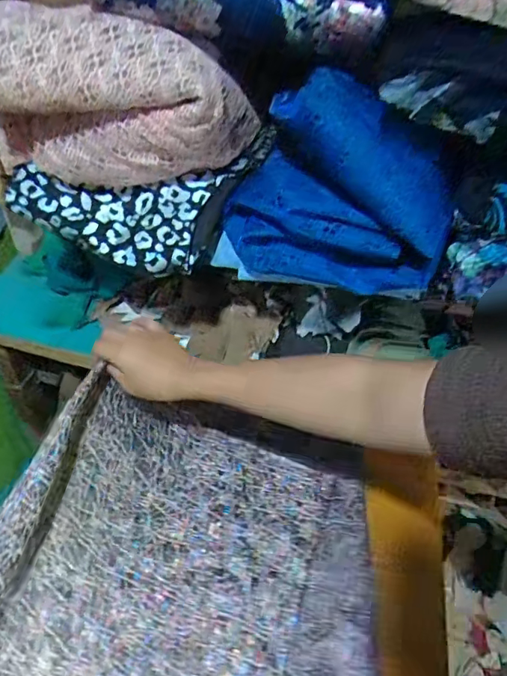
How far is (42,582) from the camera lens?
50.4 centimetres

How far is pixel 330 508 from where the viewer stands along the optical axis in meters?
0.608

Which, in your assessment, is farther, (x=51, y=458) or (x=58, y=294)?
(x=58, y=294)

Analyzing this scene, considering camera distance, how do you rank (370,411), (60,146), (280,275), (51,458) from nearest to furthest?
1. (370,411)
2. (51,458)
3. (60,146)
4. (280,275)

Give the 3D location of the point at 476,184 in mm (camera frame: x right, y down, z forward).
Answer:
(253, -174, 593)

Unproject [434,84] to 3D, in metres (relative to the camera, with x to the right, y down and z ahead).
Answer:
(0.168, -0.235, 0.485)

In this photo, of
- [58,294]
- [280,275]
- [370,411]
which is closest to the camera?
[370,411]

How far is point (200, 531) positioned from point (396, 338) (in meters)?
0.468

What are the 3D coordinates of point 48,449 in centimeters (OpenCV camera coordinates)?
(-20.1, 10.9, 51.1)

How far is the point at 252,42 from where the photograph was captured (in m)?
0.578

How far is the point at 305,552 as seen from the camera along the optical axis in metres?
0.574

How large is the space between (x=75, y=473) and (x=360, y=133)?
1.508 feet

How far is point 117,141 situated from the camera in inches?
23.40

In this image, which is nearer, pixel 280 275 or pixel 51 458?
pixel 51 458

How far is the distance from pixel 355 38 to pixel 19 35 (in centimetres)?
33.9

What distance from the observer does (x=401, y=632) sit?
1.703 ft

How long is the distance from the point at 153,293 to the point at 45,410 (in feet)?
1.229

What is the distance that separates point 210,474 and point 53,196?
40.7cm

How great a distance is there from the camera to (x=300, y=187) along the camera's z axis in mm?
607

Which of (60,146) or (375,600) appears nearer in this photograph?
(375,600)

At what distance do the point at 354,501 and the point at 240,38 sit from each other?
0.538 meters

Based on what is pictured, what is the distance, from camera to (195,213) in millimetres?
659

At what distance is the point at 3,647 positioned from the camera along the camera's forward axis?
463mm
